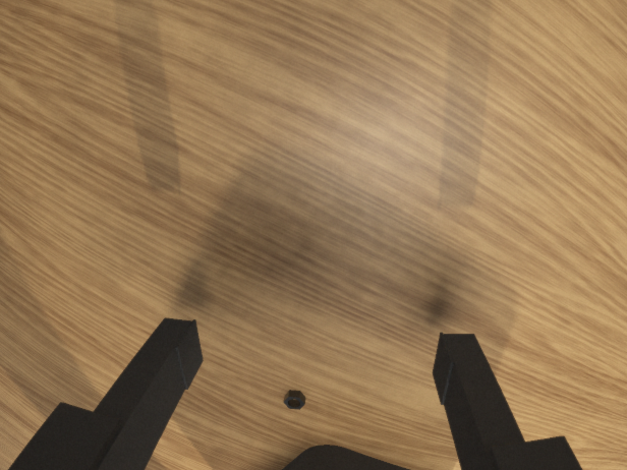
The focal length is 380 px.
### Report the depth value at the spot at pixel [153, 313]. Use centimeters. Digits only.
17

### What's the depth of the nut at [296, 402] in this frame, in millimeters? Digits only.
182

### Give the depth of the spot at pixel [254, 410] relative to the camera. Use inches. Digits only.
8

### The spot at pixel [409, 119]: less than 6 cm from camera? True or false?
false

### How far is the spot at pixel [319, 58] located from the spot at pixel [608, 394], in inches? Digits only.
10

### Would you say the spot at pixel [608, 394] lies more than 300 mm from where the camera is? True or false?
false

